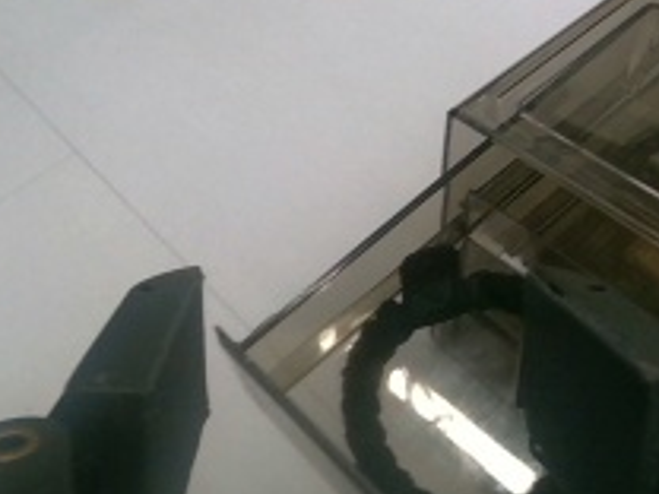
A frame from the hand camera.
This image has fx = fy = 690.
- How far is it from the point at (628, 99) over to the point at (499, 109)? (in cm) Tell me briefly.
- Around 6 cm.
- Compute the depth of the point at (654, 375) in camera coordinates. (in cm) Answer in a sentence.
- It's 7 cm away.
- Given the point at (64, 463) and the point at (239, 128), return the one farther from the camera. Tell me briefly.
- The point at (239, 128), I'd say.
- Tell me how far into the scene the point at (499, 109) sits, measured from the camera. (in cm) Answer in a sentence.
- Its depth is about 15 cm.
